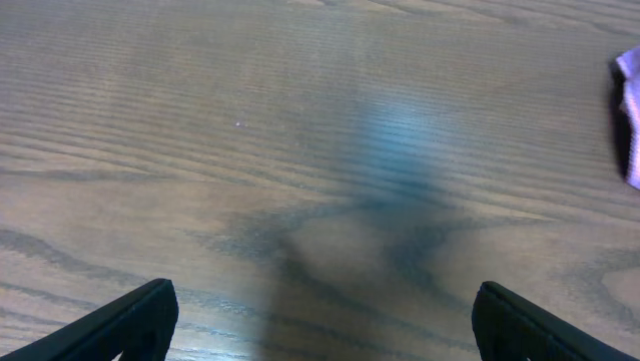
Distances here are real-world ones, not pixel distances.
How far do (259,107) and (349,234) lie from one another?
115 millimetres

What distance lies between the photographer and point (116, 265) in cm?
19.6

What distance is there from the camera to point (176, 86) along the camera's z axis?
25.0cm

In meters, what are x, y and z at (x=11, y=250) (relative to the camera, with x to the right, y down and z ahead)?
(-0.189, 0.043, 0.199)

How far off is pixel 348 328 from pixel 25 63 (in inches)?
12.40

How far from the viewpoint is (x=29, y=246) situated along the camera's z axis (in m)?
0.200

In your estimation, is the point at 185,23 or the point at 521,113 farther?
the point at 185,23

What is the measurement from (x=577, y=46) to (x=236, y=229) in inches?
12.32

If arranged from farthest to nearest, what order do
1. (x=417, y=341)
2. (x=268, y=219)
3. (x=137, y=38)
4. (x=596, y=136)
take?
(x=137, y=38)
(x=596, y=136)
(x=268, y=219)
(x=417, y=341)

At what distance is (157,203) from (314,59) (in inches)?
6.27

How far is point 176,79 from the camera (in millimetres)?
253

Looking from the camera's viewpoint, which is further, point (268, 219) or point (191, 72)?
point (191, 72)

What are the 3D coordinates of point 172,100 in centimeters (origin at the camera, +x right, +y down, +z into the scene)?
(-11.1, -6.0, 24.5)

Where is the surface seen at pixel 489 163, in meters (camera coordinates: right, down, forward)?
(0.118, -0.012, 0.225)

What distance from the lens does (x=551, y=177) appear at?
0.221 meters

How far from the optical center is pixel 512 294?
8.2 centimetres

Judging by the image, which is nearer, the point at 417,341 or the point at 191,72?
the point at 417,341

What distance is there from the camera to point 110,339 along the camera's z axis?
0.223 ft

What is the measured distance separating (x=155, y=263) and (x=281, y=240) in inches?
3.04

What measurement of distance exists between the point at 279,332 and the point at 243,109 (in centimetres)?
15.4

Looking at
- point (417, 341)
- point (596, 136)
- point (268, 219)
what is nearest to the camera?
point (417, 341)

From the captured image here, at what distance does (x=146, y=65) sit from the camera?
0.258 m

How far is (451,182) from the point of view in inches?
8.66
